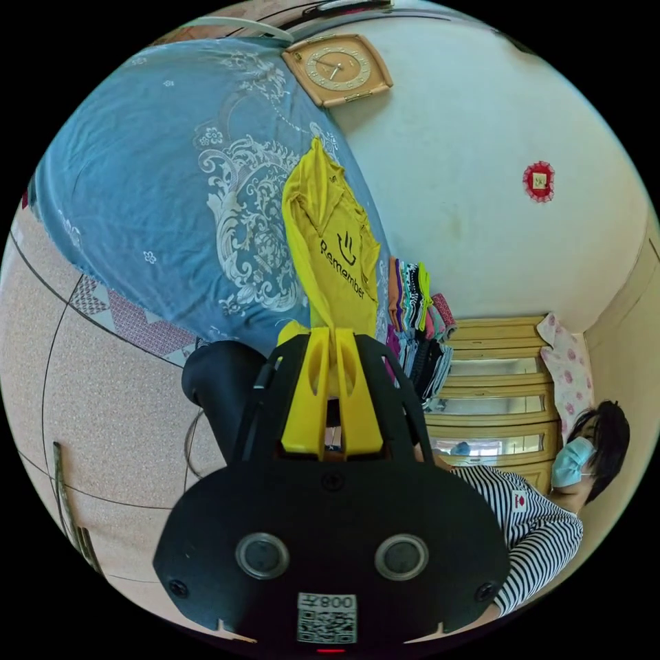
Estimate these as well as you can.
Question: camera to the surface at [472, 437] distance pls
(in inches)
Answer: I'd estimate 80.1 in.

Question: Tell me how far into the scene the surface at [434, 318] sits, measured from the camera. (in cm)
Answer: Roughly 213.1 cm from the viewpoint.

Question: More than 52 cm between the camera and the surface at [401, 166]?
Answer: yep

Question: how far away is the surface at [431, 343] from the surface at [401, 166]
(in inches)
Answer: Around 73.5 in.

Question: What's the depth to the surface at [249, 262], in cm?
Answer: Estimated at 43.6 cm.

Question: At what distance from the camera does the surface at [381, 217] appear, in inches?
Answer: Close to 66.4 in.

